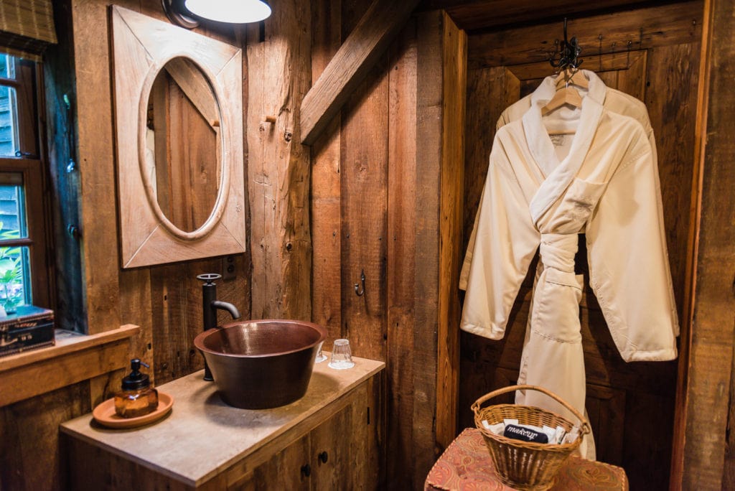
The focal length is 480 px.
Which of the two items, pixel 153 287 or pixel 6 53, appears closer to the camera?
pixel 6 53

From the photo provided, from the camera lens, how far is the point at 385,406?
178cm

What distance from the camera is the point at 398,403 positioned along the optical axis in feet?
5.78

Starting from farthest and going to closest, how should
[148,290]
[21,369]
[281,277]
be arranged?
[281,277] > [148,290] > [21,369]

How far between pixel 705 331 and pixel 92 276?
62.8 inches

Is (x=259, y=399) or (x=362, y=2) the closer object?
(x=259, y=399)

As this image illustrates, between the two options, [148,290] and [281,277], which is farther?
[281,277]

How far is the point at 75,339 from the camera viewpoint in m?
1.26

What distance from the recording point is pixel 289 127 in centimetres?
176

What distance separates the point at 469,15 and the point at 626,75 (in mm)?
538

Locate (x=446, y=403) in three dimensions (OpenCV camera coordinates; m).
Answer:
(0.28, 0.57, 1.72)

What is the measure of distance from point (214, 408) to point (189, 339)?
0.37 meters

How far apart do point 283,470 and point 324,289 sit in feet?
2.45

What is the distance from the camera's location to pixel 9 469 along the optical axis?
45.2 inches

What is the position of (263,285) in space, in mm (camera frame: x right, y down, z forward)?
(-393, 150, 1807)

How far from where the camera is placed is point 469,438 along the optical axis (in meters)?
1.47

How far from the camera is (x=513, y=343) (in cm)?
178

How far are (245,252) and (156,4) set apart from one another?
2.78ft

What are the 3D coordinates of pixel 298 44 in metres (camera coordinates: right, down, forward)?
(-0.25, -0.73, 1.75)

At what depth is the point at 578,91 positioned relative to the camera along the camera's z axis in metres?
1.54

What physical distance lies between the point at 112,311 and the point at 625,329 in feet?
4.88

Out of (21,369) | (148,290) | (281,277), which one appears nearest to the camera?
(21,369)

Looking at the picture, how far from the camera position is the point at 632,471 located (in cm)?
161
